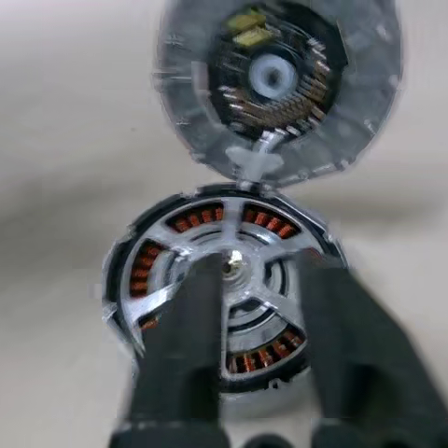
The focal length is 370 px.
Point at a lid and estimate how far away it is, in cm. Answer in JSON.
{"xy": [287, 83], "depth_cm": 13.8}
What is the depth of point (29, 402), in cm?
13.5
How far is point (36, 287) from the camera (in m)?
0.17
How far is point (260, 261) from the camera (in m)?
0.12
